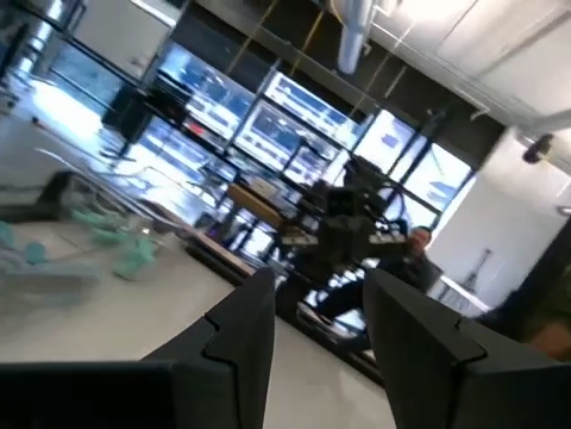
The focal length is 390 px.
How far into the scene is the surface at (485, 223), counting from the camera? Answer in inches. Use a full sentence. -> Measured from the camera, the surface at (485, 223) is 158.5 inches away.
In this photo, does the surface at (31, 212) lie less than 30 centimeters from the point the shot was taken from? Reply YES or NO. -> NO
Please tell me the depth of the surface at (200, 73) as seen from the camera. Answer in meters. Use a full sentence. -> The surface at (200, 73) appears at a camera distance of 4.135 meters.
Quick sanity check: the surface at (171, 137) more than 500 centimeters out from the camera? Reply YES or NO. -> NO
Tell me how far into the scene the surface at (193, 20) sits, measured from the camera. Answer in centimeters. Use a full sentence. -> The distance between the lens and the surface at (193, 20) is 420.8 centimeters.
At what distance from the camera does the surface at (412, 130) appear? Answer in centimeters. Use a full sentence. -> The surface at (412, 130) appears at a camera distance of 425.8 centimeters.
